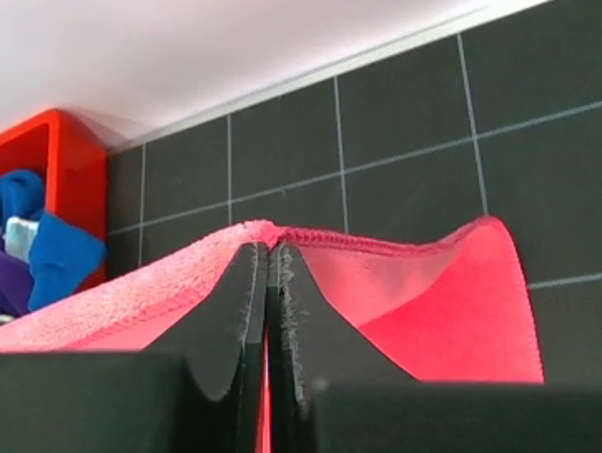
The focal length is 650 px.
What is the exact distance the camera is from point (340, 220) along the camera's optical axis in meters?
0.499

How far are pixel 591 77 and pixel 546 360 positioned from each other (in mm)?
183

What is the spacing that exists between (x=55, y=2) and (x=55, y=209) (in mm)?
188

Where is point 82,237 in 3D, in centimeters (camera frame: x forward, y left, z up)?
(54.4, 18.4, -0.9)

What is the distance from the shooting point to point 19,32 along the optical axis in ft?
1.569

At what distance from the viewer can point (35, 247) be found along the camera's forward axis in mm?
544

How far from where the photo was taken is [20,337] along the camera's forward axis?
188 millimetres

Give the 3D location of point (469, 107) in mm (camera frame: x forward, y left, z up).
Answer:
(462, -120, 85)

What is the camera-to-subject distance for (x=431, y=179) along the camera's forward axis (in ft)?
1.528

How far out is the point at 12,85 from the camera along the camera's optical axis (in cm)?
54.9

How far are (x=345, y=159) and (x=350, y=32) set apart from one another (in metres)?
0.099

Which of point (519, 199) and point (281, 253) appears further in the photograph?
point (519, 199)

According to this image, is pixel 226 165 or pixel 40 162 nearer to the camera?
pixel 226 165

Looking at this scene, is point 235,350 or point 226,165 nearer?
point 235,350

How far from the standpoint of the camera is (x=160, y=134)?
624mm

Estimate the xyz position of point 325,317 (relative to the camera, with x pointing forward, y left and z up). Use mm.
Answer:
(100, -4, -14)

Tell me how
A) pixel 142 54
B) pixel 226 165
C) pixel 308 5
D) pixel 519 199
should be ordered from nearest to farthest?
pixel 519 199, pixel 308 5, pixel 142 54, pixel 226 165

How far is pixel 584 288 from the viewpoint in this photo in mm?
399

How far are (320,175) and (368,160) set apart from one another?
0.042 meters

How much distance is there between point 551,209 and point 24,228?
1.449 feet

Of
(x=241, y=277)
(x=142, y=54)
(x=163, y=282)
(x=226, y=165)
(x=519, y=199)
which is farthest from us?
(x=226, y=165)

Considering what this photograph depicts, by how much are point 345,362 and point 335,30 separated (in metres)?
0.450

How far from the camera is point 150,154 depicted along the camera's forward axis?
2.050ft
